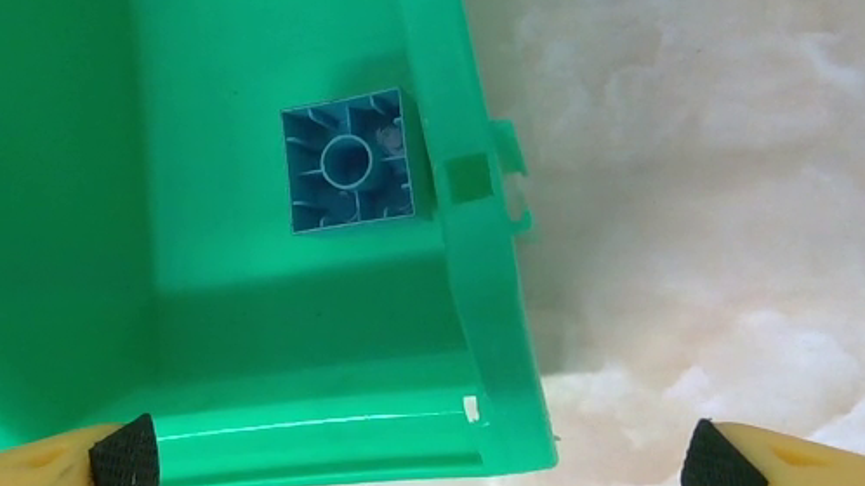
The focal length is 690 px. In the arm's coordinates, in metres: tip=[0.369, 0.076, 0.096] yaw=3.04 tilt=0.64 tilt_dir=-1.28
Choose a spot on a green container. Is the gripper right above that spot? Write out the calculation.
Green container: at (32, 124)
Going straight down, the gripper lands at: (472, 411)
Gap right in the image: about -0.104 m
Gap up in the image: about 0.063 m
Image right, in the arm's axes = (cos(yaw), sin(yaw)) = (cos(3.04), sin(3.04)) = (-0.995, 0.101)
Image up, in the arm's axes = (-sin(yaw), cos(yaw)) = (-0.101, -0.995)
Move = gap right * image right + gap up * image up = -0.104 * (-0.995, 0.101) + 0.063 * (-0.101, -0.995) = (0.097, -0.073) m
New position = tip + move = (0.369, 0.076) + (0.097, -0.073) = (0.466, 0.003) m
Distance to move = sqrt(0.097^2 + (-0.073)^2) = 0.121 m
Lined up (within 0.02 m)? 0.121 >= 0.02, so no
